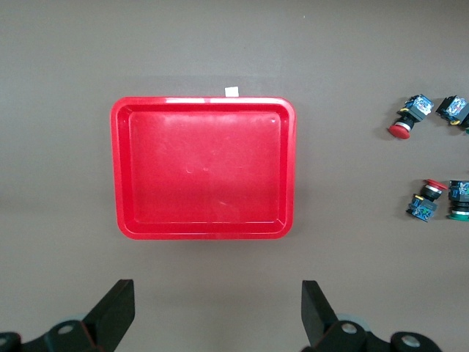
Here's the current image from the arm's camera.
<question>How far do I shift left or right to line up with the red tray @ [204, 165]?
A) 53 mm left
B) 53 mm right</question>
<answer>A</answer>
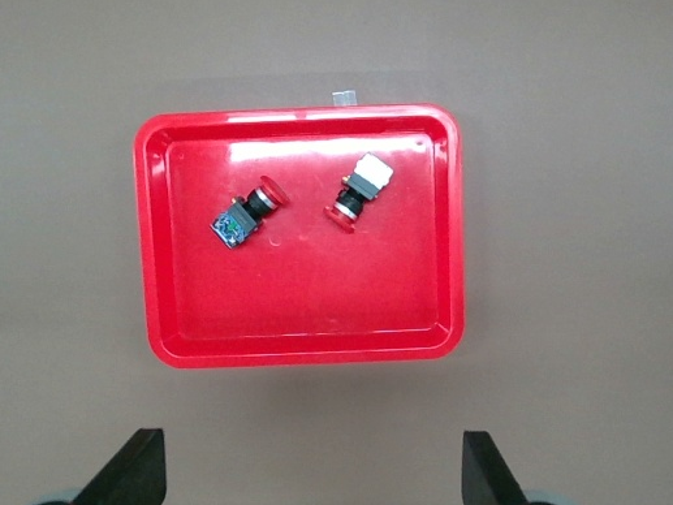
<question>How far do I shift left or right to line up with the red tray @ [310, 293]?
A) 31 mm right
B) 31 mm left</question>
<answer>B</answer>
